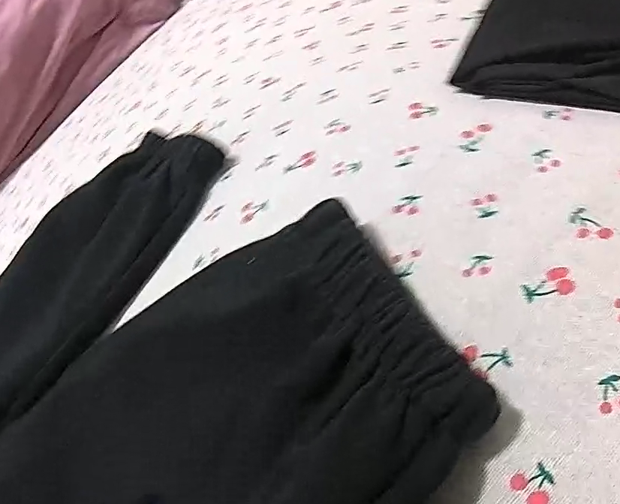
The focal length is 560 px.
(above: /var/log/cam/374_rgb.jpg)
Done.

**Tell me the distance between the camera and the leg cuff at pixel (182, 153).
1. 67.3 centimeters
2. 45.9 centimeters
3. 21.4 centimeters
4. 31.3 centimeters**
4

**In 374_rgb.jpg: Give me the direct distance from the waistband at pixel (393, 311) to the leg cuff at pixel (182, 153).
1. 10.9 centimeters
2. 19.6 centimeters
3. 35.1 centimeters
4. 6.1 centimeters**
2

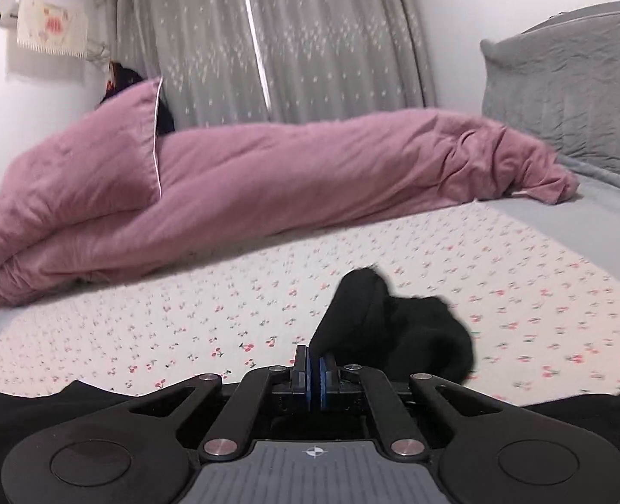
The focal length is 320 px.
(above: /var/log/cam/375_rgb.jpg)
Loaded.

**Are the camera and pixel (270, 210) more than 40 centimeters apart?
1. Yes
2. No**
1

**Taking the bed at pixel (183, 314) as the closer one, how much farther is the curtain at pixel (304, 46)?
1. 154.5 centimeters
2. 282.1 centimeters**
1

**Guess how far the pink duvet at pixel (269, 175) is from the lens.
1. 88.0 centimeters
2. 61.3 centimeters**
2

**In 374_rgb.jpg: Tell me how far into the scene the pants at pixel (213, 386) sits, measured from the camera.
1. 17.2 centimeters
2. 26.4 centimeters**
1

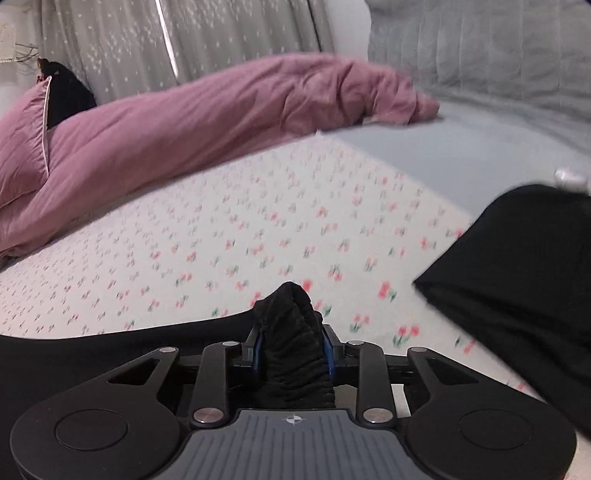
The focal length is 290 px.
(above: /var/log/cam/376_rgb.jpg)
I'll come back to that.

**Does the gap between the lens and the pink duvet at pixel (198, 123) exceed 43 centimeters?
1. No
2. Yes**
2

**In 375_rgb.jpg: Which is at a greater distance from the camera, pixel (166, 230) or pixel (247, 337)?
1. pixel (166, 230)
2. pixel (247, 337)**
1

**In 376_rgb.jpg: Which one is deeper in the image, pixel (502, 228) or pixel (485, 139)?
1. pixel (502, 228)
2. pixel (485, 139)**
2

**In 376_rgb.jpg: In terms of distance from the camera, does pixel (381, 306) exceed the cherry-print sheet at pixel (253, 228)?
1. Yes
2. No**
2

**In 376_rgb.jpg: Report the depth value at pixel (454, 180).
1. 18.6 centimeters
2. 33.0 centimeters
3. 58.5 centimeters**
2

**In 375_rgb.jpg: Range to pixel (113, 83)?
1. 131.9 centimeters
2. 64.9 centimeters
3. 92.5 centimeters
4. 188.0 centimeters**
4

